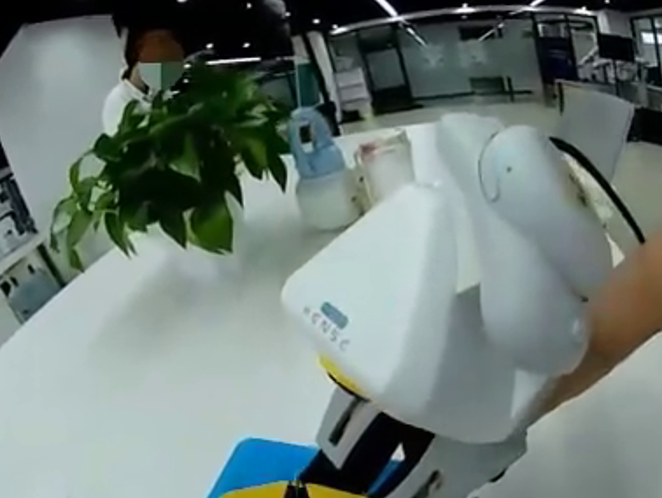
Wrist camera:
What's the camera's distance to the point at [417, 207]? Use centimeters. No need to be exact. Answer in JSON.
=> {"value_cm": 8}
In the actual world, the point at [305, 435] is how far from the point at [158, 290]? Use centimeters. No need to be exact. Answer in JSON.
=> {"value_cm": 44}
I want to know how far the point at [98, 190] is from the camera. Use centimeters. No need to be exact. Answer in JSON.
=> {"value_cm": 44}
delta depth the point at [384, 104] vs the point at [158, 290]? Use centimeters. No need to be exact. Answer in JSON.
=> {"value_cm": 460}
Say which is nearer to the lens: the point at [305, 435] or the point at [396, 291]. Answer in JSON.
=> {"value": "point at [396, 291]"}
